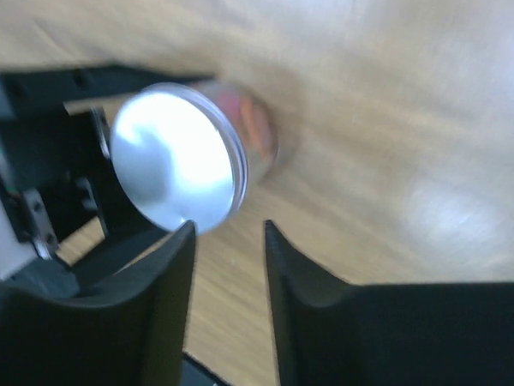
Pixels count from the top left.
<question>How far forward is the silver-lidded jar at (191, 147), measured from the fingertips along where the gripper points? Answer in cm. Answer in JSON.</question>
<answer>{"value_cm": 4.5}</answer>
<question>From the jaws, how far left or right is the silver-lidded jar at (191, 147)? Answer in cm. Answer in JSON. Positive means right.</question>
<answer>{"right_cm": -2.0}</answer>
